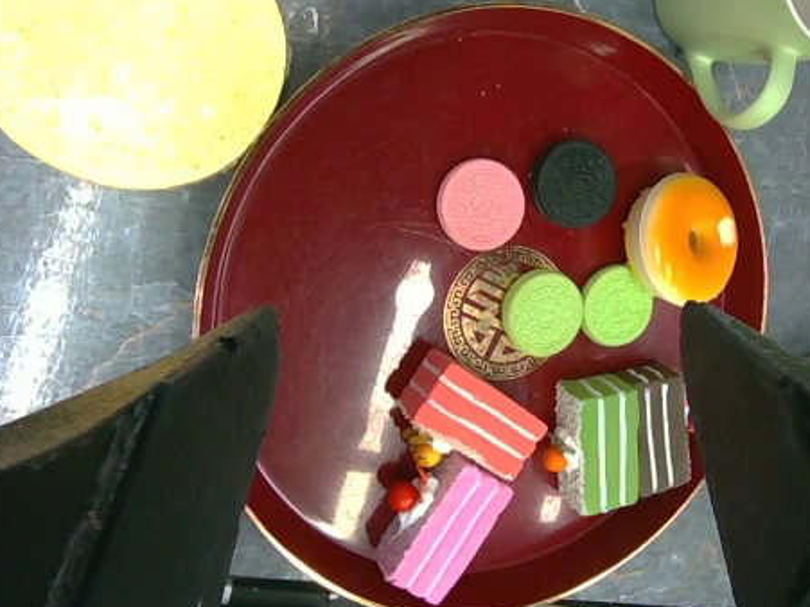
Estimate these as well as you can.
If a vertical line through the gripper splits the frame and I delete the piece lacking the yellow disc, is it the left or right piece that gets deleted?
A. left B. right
B
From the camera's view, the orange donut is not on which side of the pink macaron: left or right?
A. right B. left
B
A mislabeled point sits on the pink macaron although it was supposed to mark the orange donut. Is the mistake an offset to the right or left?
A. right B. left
B
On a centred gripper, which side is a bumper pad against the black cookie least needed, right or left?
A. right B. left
B
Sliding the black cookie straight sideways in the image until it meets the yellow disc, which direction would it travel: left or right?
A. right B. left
B
